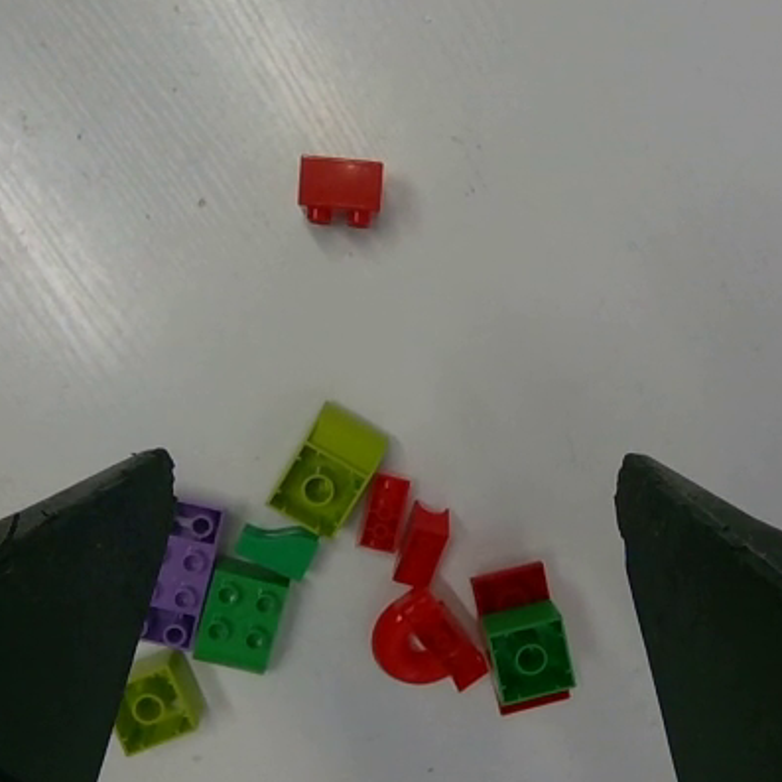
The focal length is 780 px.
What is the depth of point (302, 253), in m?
0.327
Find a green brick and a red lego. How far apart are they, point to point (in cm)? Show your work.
Green brick: at (528, 649), depth ~ 31.6 cm
Red lego: at (331, 182), depth ~ 29.5 cm
Offset in the image plane ~ 20.1 cm
Depth offset = 31.6 - 29.5 = 2.1 cm
Straight-line distance = sqrt(offset in the image plane**2 + depth offset**2) = sqrt(20.1**2 + 2.1**2) = 20.2 cm
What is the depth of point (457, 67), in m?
0.325
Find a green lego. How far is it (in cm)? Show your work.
Position in the image: (243, 609)
Opposite edges: (228, 665), (255, 566)
Size in pixels = sqrt((255 - 228)**2 + (665 - 566)**2) = 103 px
Physical size ~ 4.3 cm
Depth = focal length * physical size / size in pixels = 780 * 4.3 / 103 = 32.6 cm
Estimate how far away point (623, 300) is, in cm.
34.1
